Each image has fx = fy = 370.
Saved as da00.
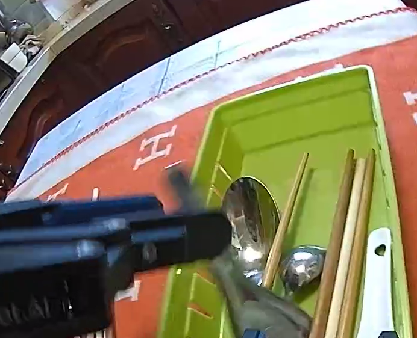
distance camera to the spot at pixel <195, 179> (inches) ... 9
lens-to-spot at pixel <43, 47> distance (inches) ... 42
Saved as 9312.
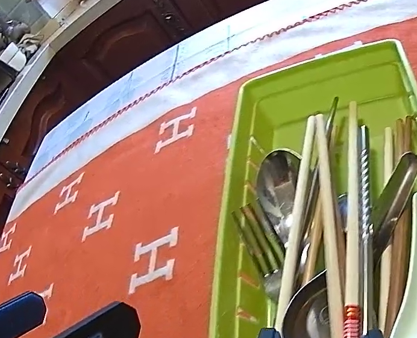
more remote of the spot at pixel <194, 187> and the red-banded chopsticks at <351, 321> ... spot at pixel <194, 187>
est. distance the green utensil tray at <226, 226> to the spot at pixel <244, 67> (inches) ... 9
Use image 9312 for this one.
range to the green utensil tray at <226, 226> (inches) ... 7
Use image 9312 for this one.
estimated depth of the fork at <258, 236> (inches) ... 8
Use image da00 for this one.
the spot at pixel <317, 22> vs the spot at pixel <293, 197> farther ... spot at pixel <317, 22>
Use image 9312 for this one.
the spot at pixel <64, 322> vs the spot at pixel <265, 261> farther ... spot at pixel <64, 322>
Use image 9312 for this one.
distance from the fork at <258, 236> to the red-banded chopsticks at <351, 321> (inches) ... 3
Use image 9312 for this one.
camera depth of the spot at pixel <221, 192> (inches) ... 11
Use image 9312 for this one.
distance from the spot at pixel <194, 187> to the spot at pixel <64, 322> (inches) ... 7
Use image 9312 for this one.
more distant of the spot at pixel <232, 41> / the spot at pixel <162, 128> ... spot at pixel <232, 41>
